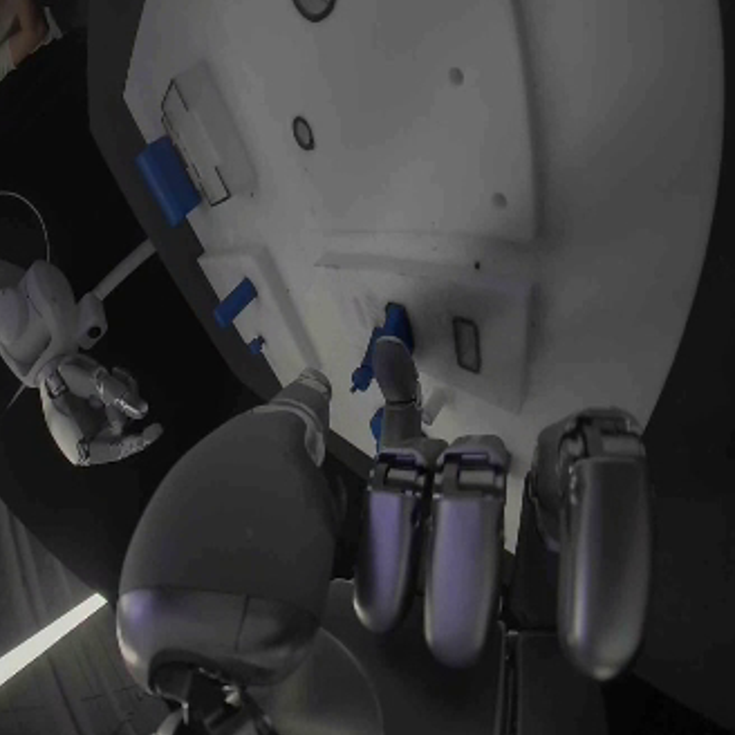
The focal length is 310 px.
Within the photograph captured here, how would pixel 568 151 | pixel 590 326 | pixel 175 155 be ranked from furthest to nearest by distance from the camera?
pixel 175 155
pixel 590 326
pixel 568 151

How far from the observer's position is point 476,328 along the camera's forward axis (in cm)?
11.9

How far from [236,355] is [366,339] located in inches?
17.43

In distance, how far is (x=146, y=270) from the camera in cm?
119.5

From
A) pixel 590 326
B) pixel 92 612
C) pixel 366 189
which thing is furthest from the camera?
pixel 92 612

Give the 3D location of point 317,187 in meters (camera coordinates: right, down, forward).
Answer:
(-0.022, -0.068, 0.132)

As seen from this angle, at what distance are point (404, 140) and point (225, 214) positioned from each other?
19.1 cm

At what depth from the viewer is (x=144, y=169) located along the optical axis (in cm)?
19.4

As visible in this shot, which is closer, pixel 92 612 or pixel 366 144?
pixel 366 144

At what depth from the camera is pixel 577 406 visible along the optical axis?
11.1cm

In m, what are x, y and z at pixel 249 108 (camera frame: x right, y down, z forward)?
(-0.060, -0.113, 0.136)

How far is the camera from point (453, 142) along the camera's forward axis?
0.081m

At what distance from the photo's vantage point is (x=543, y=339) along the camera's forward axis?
108 mm

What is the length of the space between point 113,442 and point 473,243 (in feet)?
1.273

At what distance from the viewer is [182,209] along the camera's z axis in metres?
0.221

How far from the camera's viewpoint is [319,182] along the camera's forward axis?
0.424 feet

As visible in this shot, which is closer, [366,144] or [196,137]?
[366,144]

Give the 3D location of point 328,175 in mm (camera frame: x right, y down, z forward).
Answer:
(-16, -67, 123)

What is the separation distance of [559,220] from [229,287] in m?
0.279

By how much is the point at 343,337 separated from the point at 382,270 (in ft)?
0.275

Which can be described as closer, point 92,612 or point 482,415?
point 482,415

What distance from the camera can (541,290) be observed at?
98mm
